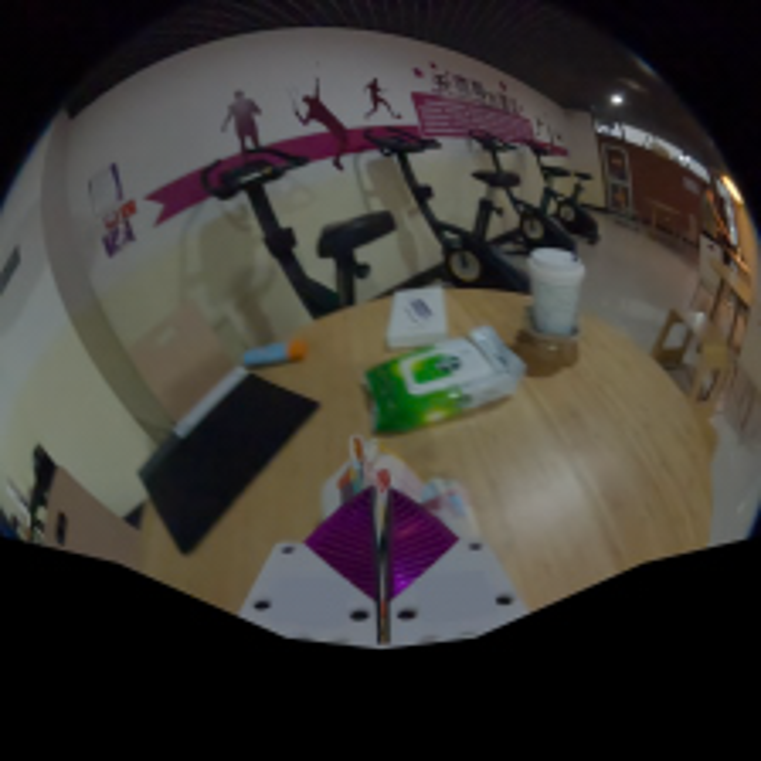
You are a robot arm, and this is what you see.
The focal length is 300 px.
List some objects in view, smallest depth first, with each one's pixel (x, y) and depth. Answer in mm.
- white paper cup: [555, 276], 348 mm
- black folder: [195, 477], 381 mm
- green wet wipes package: [446, 378], 387 mm
- white box: [416, 317], 550 mm
- blue and orange tube: [287, 351], 578 mm
- black exercise bike: [341, 242], 858 mm
- black exercise bike: [473, 259], 1829 mm
- black exercise bike: [538, 229], 2462 mm
- black exercise bike: [572, 215], 3056 mm

